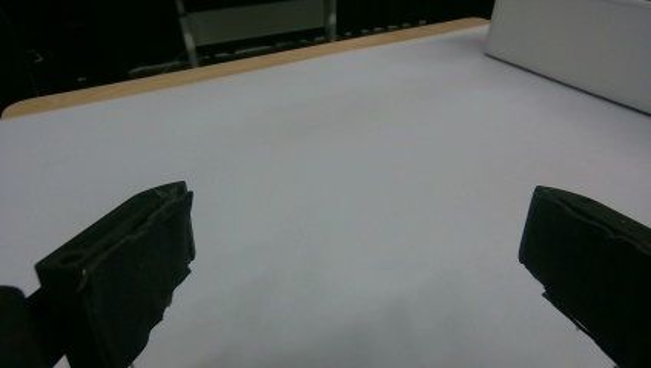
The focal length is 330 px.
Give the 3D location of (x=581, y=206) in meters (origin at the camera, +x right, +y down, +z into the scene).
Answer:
(0.057, 0.005, 0.074)

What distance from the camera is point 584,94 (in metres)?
0.372

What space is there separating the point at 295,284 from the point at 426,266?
78 mm

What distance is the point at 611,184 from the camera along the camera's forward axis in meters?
0.255

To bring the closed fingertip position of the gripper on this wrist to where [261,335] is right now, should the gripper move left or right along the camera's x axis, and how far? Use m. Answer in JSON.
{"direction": "left", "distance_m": 0.041}

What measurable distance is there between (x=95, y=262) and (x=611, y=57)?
0.460m

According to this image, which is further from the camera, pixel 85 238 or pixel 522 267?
pixel 522 267

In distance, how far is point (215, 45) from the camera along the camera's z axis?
1.628 meters

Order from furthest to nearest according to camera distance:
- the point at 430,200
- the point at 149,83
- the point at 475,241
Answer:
1. the point at 149,83
2. the point at 430,200
3. the point at 475,241

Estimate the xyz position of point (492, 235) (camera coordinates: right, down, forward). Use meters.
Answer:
(0.108, 0.033, 0.216)

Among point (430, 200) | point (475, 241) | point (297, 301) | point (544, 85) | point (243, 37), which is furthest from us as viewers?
point (243, 37)

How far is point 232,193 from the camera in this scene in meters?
0.243

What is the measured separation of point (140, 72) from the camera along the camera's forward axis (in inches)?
70.55

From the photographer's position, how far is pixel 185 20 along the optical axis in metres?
1.472

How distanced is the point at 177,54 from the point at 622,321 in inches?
76.43

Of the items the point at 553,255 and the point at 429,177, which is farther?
the point at 429,177

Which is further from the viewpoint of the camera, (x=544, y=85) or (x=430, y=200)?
(x=544, y=85)

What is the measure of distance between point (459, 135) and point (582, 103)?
0.550ft

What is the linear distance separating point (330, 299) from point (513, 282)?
0.105 meters

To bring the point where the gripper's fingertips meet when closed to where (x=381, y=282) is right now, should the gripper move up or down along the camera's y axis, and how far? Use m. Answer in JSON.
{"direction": "down", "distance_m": 0.048}

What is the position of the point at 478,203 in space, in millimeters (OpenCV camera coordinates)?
(109, 13, 239)

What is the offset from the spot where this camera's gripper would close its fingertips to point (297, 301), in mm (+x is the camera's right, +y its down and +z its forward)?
(-25, 56, 66)

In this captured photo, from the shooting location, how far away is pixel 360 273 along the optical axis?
19.3 centimetres

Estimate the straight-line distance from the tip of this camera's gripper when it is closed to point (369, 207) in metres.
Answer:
0.123

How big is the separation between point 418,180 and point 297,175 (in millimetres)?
94

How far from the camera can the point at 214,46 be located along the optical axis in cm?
163.4

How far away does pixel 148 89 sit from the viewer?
1.353ft
